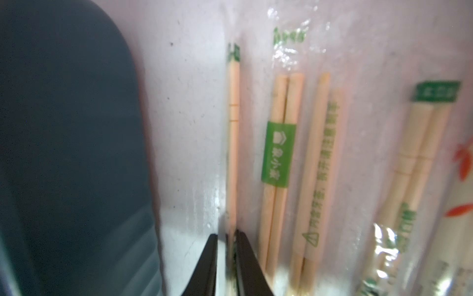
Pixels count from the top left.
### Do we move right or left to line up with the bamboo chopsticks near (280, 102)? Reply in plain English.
Confirmed: right.

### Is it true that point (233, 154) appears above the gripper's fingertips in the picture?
Yes.

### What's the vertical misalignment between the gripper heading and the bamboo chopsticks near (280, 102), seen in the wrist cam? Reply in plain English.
Should be 7.2cm up.

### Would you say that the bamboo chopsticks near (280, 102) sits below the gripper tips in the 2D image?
No.

